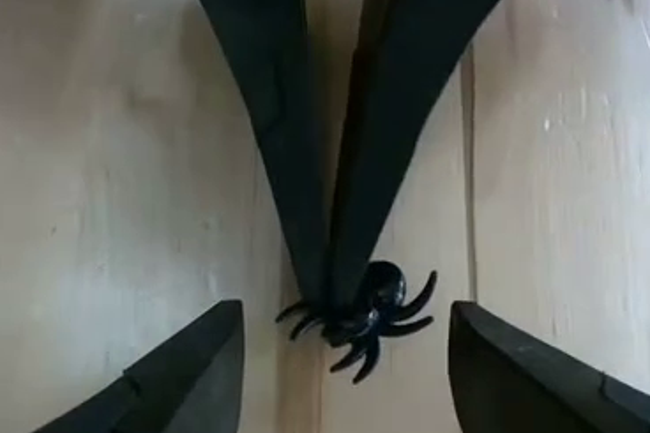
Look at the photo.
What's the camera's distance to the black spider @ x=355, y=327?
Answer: Roughly 122 mm.
